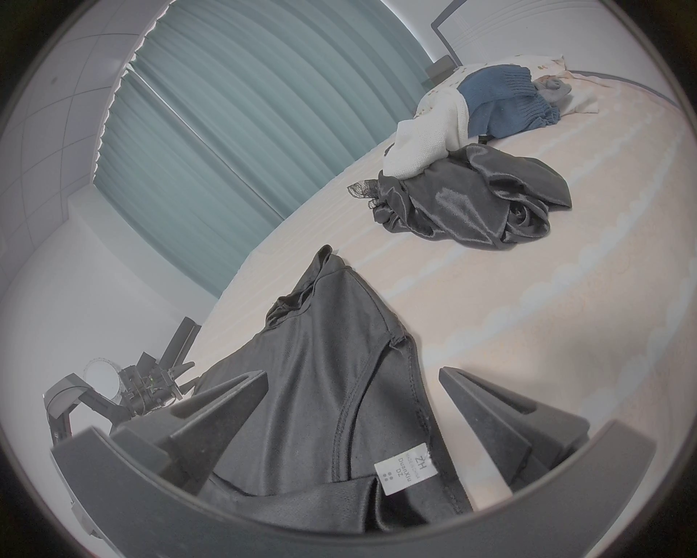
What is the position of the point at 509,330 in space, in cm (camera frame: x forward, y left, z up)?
(9.4, -10.1, -3.3)

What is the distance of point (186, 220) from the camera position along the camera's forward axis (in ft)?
5.067

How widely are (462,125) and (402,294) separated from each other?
0.785 ft

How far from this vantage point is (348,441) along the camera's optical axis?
10.8 centimetres

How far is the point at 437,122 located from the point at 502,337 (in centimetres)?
25.3

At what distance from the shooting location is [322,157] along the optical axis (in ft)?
4.171

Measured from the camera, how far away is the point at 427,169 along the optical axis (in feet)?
0.684

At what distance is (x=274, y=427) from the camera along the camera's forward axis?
0.492 feet

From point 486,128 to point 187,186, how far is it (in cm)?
215.4

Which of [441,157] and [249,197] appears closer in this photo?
[441,157]

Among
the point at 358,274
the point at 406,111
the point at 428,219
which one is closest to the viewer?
the point at 428,219

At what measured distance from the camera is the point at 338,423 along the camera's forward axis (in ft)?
0.400

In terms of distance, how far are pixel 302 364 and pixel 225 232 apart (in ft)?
6.501

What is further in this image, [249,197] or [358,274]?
[249,197]

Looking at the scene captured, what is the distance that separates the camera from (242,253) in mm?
1847

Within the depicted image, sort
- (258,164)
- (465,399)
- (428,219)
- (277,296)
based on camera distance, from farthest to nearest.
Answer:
(258,164), (277,296), (428,219), (465,399)

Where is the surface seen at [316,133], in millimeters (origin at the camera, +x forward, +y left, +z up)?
(1155, 235, 1057)

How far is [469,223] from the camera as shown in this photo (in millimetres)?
141

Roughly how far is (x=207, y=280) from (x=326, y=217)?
237.8cm

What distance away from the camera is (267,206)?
4.973 ft

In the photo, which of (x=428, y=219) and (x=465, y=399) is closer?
(x=465, y=399)

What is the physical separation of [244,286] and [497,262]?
31.71 inches

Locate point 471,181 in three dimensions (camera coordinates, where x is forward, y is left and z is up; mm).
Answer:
(139, -111, 88)
